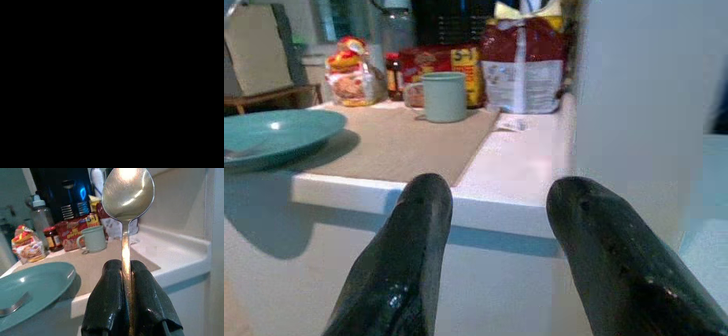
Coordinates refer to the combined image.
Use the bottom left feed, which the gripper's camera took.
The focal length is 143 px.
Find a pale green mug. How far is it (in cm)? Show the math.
Location: (92, 239)
Endpoints: (76, 243), (105, 237)
Size in the image = √((105 - 76)² + (243 - 237)²) = 30 px
Real size ≈ 9.8 cm
Depth = focal length · real size / size in the image = 143 · 9.8 / 30 = 46.7 cm
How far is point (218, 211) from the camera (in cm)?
26.9
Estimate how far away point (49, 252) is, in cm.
62.2
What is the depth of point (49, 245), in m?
0.601
